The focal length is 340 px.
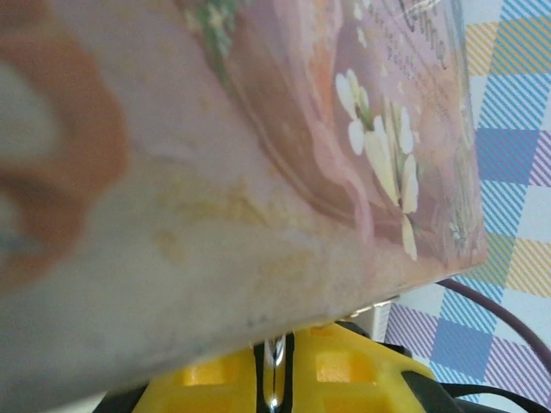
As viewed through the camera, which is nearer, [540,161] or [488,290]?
[540,161]

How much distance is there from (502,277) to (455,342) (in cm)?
14.8

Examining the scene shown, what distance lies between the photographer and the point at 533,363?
55.0 centimetres

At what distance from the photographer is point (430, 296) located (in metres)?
0.637

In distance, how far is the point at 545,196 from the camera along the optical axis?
0.535 metres

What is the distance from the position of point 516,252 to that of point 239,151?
0.651 metres

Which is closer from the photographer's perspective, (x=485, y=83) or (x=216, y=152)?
(x=216, y=152)

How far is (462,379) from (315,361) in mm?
701

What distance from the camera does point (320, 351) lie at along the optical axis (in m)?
0.071

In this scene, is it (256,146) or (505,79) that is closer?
(256,146)

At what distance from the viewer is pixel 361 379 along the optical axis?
7.0 centimetres

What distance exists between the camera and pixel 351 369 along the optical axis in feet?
0.232

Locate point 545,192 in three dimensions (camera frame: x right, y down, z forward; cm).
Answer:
(43.9, -2.4, 53.4)

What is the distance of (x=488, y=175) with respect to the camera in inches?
22.76

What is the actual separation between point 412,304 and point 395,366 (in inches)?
26.14

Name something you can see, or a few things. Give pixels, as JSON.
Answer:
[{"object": "key", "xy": [275, 379]}]

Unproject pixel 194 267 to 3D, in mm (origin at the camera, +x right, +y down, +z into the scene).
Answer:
(-13, 10, 56)

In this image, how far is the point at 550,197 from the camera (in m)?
0.531
